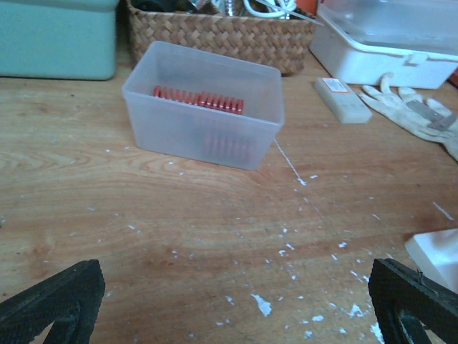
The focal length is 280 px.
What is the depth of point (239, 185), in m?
0.285
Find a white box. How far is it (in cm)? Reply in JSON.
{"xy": [355, 62], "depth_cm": 45.6}
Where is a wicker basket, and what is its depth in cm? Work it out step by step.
Pixel: (275, 43)
Endpoints: (130, 31), (305, 51)
Size in pixels = √((305 − 130)² + (51 − 31)²) = 176 px
Actual size ≈ 25.0 cm
Depth = focal length × actual size ÷ size in pixels = 280 × 25.0 ÷ 176 = 39.8 cm
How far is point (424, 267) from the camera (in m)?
0.255
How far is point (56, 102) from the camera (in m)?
0.312
